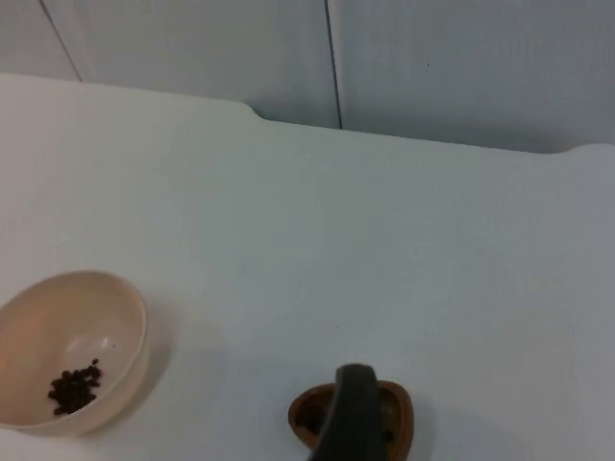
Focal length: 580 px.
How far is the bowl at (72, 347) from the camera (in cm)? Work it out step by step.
Real size ≈ 14.2 cm
Opposite edges: (74, 272), (74, 436)
Apparent size = 436 - 272 = 164 px
Depth = focal length · real size / apparent size = 580 · 14.2 / 164 = 50.2 cm
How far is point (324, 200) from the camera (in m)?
0.628
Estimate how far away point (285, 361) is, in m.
0.502
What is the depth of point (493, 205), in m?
0.589
